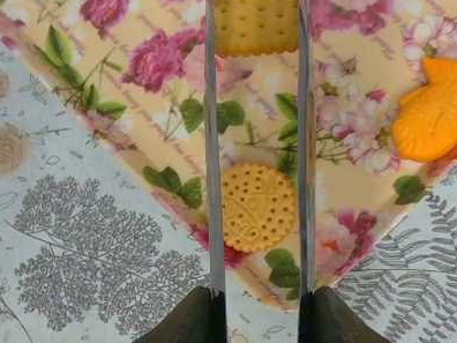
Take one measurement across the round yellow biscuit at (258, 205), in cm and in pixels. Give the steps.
Real span ≈ 4.5 cm
Opposite edges: (257, 164), (261, 249)
Span in pixels = √((261 - 257)² + (249 - 164)²) = 85 px
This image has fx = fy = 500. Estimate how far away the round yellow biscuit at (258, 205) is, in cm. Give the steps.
Depth = focal length × real span / span in pixels = 500 × 4.5 / 85 = 26.5 cm
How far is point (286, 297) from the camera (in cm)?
26.7
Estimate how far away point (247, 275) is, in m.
0.265
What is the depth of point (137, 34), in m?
0.282
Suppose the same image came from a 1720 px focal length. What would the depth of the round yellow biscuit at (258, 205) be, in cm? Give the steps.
Depth = focal length × real span / span in pixels = 1720 × 4.5 / 85 = 91.1 cm
